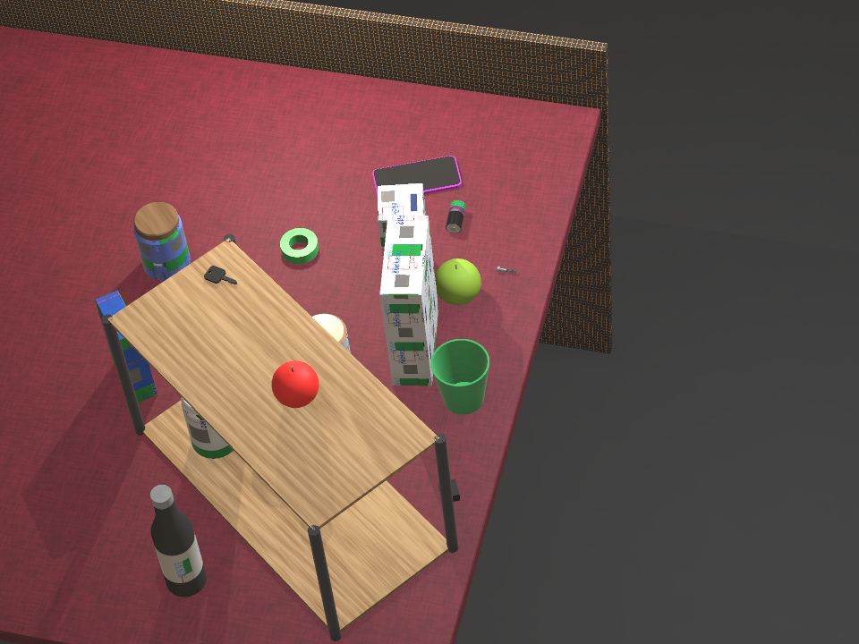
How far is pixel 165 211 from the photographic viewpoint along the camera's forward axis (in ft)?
12.21

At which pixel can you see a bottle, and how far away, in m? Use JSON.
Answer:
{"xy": [176, 546], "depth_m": 3.314}

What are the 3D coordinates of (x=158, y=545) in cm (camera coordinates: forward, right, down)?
(331.9, -38.4, 31.7)

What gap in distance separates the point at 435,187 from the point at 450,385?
18.63 inches

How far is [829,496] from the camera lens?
13.987 feet

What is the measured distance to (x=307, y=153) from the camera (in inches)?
154.85

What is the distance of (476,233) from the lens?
149.65 inches

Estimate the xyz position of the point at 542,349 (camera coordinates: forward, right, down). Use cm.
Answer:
(451.2, 21.8, 5.3)

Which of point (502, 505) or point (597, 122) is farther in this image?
point (502, 505)

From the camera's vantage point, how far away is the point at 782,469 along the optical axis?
4.31m

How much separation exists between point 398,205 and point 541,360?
3.170 feet

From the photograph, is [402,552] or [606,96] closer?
[402,552]

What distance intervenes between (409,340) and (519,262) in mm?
312

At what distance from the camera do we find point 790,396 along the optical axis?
4.40 meters

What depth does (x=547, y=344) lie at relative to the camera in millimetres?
4518

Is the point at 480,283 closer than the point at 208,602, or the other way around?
the point at 208,602

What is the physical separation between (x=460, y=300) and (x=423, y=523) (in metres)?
0.40

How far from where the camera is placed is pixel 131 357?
3553 mm

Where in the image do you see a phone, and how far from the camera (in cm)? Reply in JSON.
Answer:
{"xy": [423, 173], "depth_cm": 387.7}
